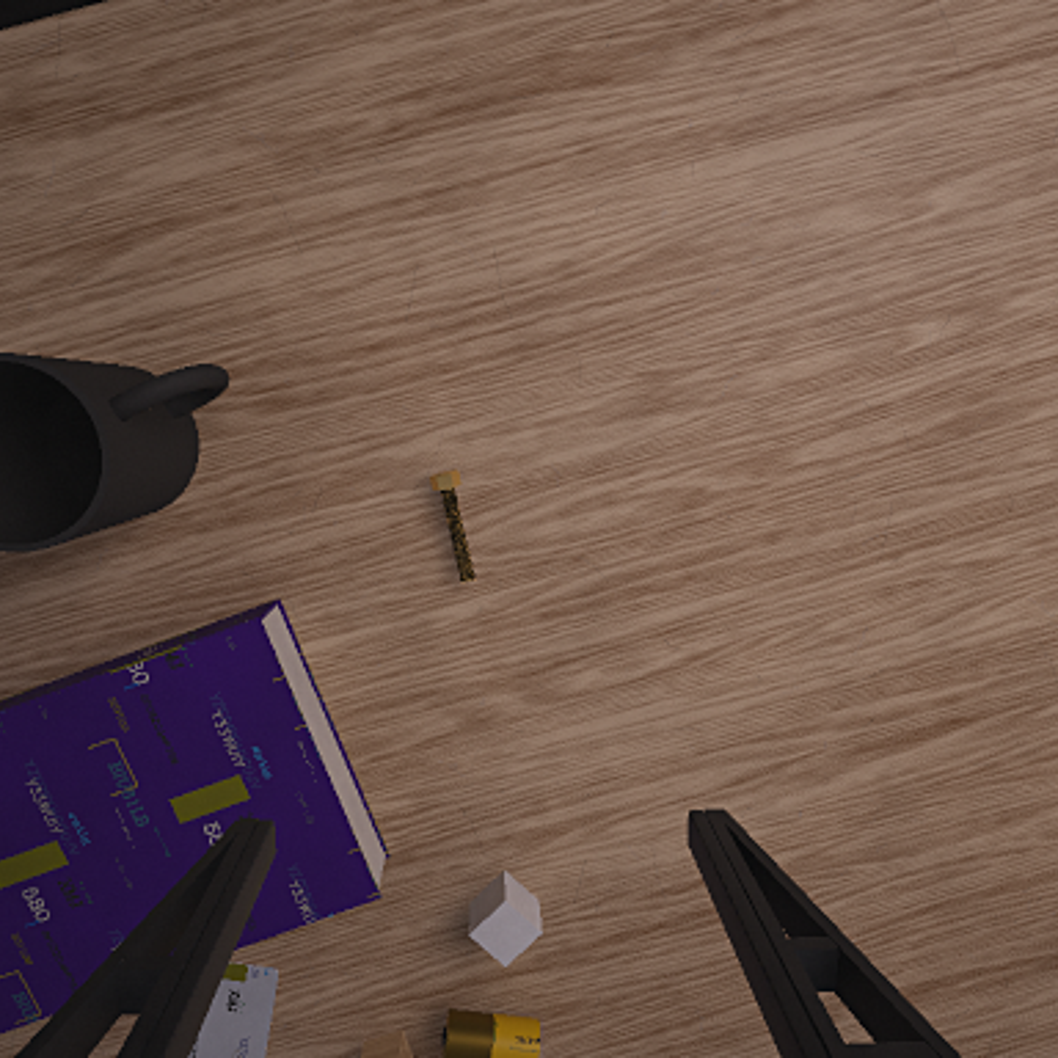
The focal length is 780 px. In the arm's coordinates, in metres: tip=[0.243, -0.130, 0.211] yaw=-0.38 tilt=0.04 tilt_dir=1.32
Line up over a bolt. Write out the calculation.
Bolt: at (455, 522)
Going straight down, the gripper lands at: (485, 525)
Offset right in the image ~ -0.014 m
Offset up in the image ~ 0.003 m
Image right, in the arm's axes = (cos(yaw), sin(yaw)) = (cos(-0.38), sin(-0.38)) = (0.929, -0.371)
Image up, in the arm's axes = (-sin(yaw), cos(yaw)) = (0.371, 0.929)
Move = offset right * image right + offset up * image up = -0.014 * (0.929, -0.371) + 0.003 * (0.371, 0.929) = (-0.012, 0.008) m
Target = tip + move = (0.243, -0.130) + (-0.012, 0.008) = (0.231, -0.122) m
Distance to move = sqrt((-0.012)**2 + 0.008**2) = 0.014 m
Lined up already (within 0.02 m)? 0.014 < 0.02, so yes
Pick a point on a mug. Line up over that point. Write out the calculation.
Mug: at (45, 450)
Going straight down, the gripper lands at: (485, 525)
Offset right in the image ~ -0.209 m
Offset up in the image ~ 0.037 m
Image right, in the arm's axes = (cos(yaw), sin(yaw)) = (cos(-0.38), sin(-0.38)) = (0.929, -0.371)
Image up, in the arm's axes = (-sin(yaw), cos(yaw)) = (0.371, 0.929)
Move = offset right * image right + offset up * image up = -0.209 * (0.929, -0.371) + 0.037 * (0.371, 0.929) = (-0.180, 0.112) m
Target = tip + move = (0.243, -0.130) + (-0.180, 0.112) = (0.063, -0.018) m
Distance to move = sqrt((-0.180)**2 + 0.112**2) = 0.212 m
Lined up already (within 0.02 m)? 0.212 >= 0.02, so no
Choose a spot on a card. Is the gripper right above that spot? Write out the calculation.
Card: at (238, 1015)
Going straight down, the gripper lands at: (485, 525)
Offset right in the image ~ -0.137 m
Offset up in the image ~ -0.272 m
Image right, in the arm's axes = (cos(yaw), sin(yaw)) = (cos(-0.38), sin(-0.38)) = (0.929, -0.371)
Image up, in the arm's axes = (-sin(yaw), cos(yaw)) = (0.371, 0.929)
Move = offset right * image right + offset up * image up = -0.137 * (0.929, -0.371) + (-0.272) * (0.371, 0.929) = (-0.228, -0.202) m
Target = tip + move = (0.243, -0.130) + (-0.228, -0.202) = (0.015, -0.332) m
Distance to move = sqrt((-0.228)**2 + (-0.202)**2) = 0.305 m
Lined up (within 0.02 m)? 0.305 >= 0.02, so no
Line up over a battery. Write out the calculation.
Battery: at (489, 1034)
Going straight down, the gripper lands at: (485, 525)
Offset right in the image ~ 0.002 m
Offset up in the image ~ -0.271 m
Image right, in the arm's axes = (cos(yaw), sin(yaw)) = (cos(-0.38), sin(-0.38)) = (0.929, -0.371)
Image up, in the arm's axes = (-sin(yaw), cos(yaw)) = (0.371, 0.929)
Move = offset right * image right + offset up * image up = 0.002 * (0.929, -0.371) + (-0.271) * (0.371, 0.929) = (-0.099, -0.253) m
Target = tip + move = (0.243, -0.130) + (-0.099, -0.253) = (0.144, -0.383) m
Distance to move = sqrt((-0.099)**2 + (-0.253)**2) = 0.272 m
Lined up already (within 0.02 m)? 0.272 >= 0.02, so no
